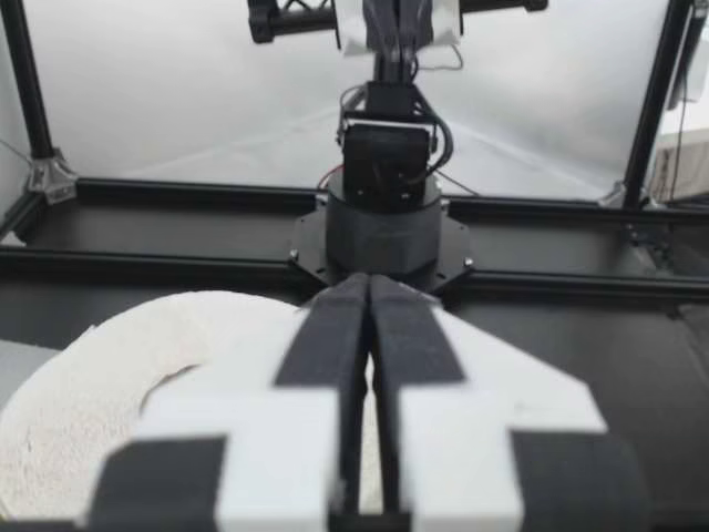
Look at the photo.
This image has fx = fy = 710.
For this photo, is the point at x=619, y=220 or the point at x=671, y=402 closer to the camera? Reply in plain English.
The point at x=671, y=402 is nearer the lens.
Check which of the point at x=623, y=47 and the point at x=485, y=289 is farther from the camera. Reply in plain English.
The point at x=623, y=47 lies farther out.
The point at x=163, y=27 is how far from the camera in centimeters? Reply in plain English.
About 75.4 cm from the camera.
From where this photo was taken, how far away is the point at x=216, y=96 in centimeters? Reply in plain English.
The camera is 79.9 cm from the point at x=216, y=96.
